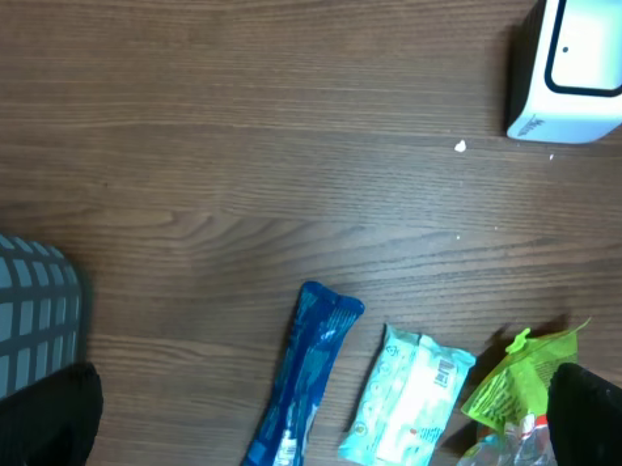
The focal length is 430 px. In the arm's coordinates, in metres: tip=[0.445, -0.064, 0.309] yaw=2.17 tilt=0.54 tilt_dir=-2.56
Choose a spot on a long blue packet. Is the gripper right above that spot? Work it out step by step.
Long blue packet: pixel (330, 312)
Going straight down, the gripper lands at: (313, 302)
Offset right in the image ≈ 0.017 m
Offset up in the image ≈ -0.008 m
Image right, in the arm's axes = (cos(yaw), sin(yaw)) = (cos(2.17), sin(2.17)) = (-0.564, 0.826)
Image up, in the arm's axes = (-sin(yaw), cos(yaw)) = (-0.826, -0.564)
Move = offset right · image right + offset up · image up = 0.017 · (-0.564, 0.826) + (-0.008) · (-0.826, -0.564) = (-0.003, 0.019) m
Target = tip + move = (0.445, -0.064) + (-0.003, 0.019) = (0.442, -0.045) m
Length of the move = √((-0.003)² + 0.019²) = 0.019 m
Lined up (within 0.02 m)? 0.019 < 0.02, so yes
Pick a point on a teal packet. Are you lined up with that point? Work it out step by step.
Teal packet: pixel (419, 372)
Going straight down, the gripper lands at: (313, 302)
Offset right in the image ≈ 0.095 m
Offset up in the image ≈ -0.060 m
Image right, in the arm's axes = (cos(yaw), sin(yaw)) = (cos(2.17), sin(2.17)) = (-0.564, 0.826)
Image up, in the arm's axes = (-sin(yaw), cos(yaw)) = (-0.826, -0.564)
Move = offset right · image right + offset up · image up = 0.095 · (-0.564, 0.826) + (-0.060) · (-0.826, -0.564) = (-0.004, 0.112) m
Target = tip + move = (0.445, -0.064) + (-0.004, 0.112) = (0.441, 0.048) m
Length of the move = √((-0.004)² + 0.112²) = 0.112 m
Lined up (within 0.02 m)? 0.112 ≥ 0.02, so no
